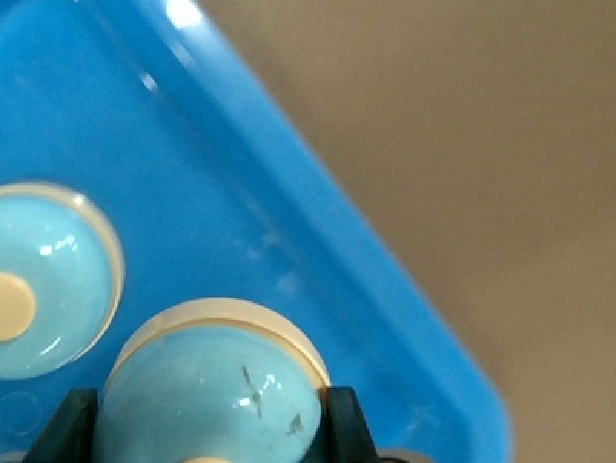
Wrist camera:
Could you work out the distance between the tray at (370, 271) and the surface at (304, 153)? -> ~45 mm
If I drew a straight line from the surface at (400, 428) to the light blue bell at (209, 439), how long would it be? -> ~134 mm
